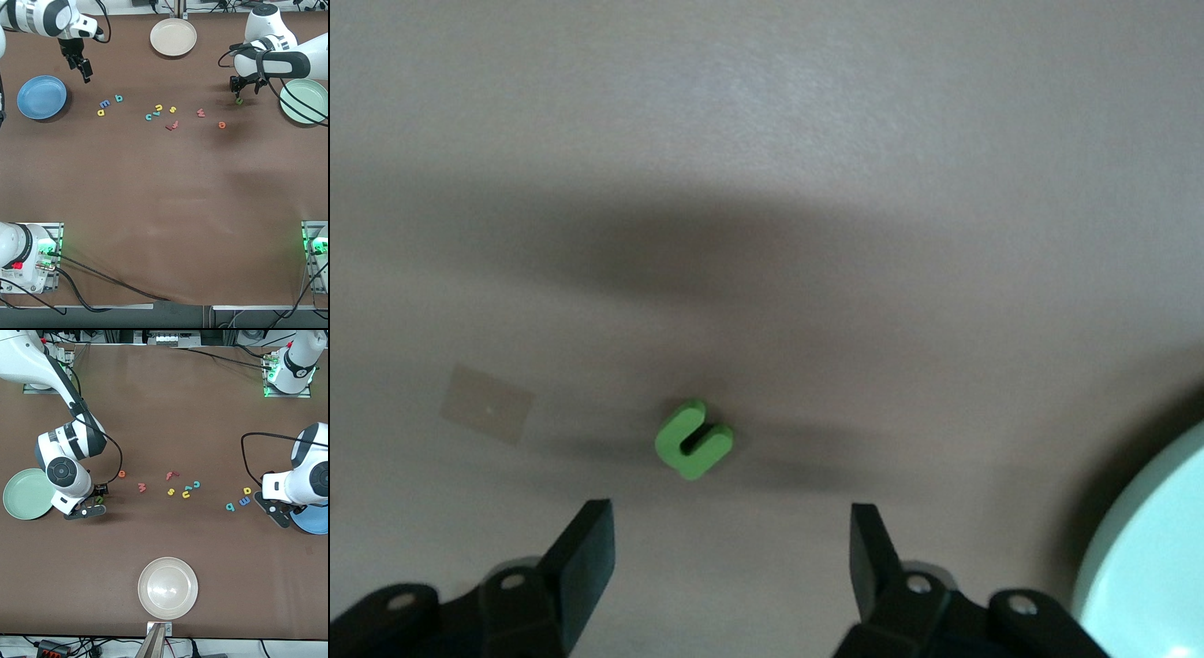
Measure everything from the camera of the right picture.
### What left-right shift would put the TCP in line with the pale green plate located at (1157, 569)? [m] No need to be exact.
Right 0.17 m.

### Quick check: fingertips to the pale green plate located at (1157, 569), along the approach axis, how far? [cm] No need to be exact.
5 cm.

